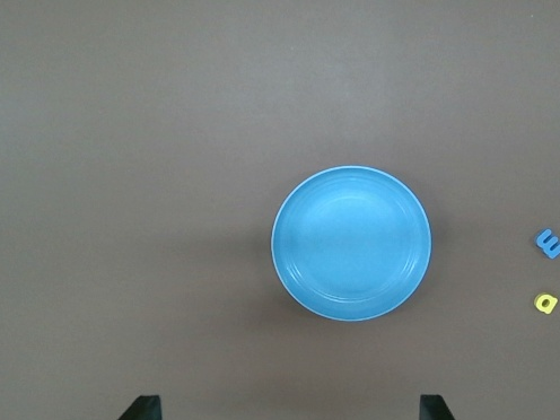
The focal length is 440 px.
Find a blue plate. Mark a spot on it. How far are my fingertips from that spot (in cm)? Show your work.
Where the fingertips would meet: pixel (292, 405), depth ≈ 16.4 cm
Blue plate: pixel (350, 237), depth ≈ 56.1 cm
Forward = object depth − fingertip depth = 56.1 − 16.4 = 39.7 cm
Right of the fingertips ≈ 5.0 cm
Down from the fingertips ≈ -6.5 cm
Straight-line distance = √(forward² + right² + down²) = √(39.7² + 5.0² + (-6.5)²) = 40.5 cm
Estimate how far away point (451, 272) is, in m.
0.575
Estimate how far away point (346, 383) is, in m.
0.608
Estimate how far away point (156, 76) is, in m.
0.528
